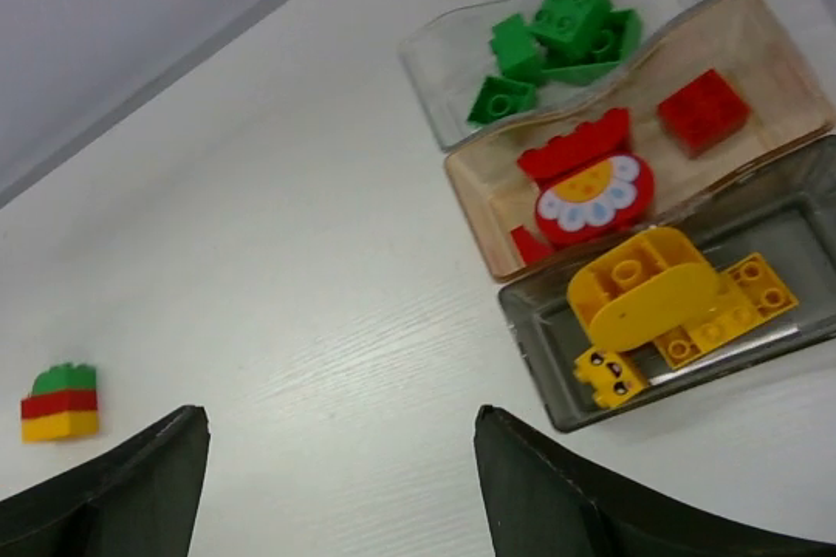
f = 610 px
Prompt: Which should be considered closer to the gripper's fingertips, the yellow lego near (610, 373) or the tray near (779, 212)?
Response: yellow lego

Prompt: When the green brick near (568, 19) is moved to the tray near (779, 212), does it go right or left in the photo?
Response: right

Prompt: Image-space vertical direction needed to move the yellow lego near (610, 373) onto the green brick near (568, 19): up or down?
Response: up

